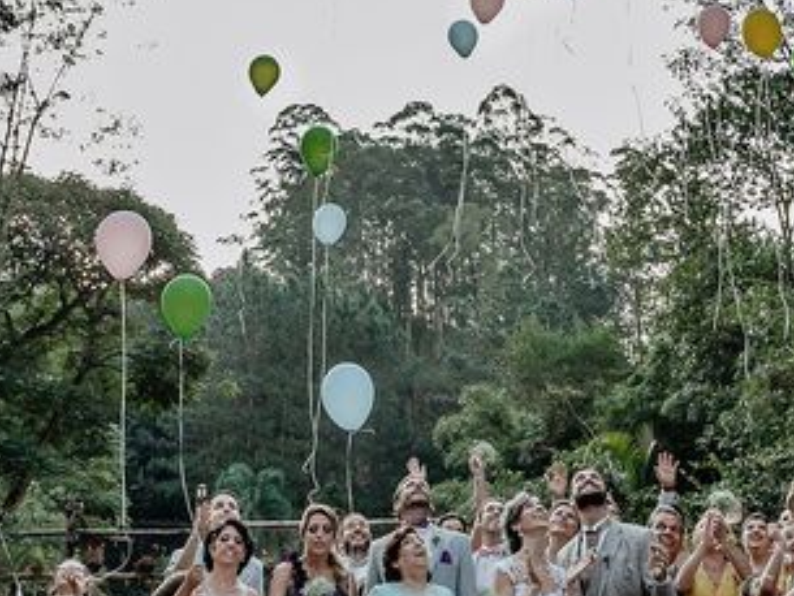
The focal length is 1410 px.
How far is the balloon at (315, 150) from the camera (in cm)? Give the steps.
Edges: (317, 124), (317, 177)
Physical span: about 32.8 cm
Span in the image = 177 - 124 = 53 px
Distance = focal length * physical span / span in the image = 1410 * 32.8 / 53 = 872.6 cm
